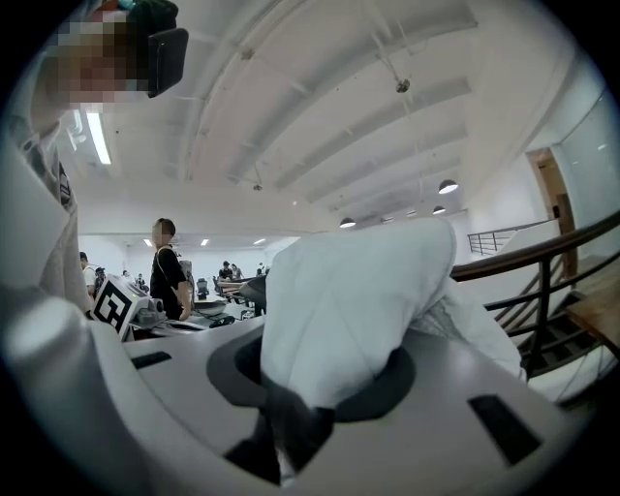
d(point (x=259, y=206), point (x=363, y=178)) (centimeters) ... 350
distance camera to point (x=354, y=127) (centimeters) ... 265
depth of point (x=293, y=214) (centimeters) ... 539
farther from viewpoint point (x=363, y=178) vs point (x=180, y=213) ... point (x=363, y=178)
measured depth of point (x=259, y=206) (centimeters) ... 455
